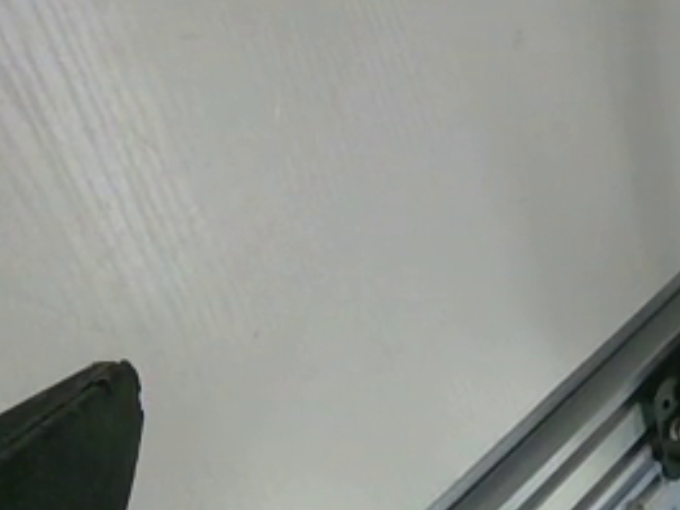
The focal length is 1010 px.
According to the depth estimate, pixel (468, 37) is 0.422 m from the camera.
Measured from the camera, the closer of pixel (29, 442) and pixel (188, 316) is pixel (29, 442).
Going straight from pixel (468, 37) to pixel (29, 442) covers 0.341 m.
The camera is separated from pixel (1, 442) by 0.111 m.
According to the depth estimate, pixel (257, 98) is 0.362 m from the camera.
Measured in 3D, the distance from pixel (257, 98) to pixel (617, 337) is 0.265 m.
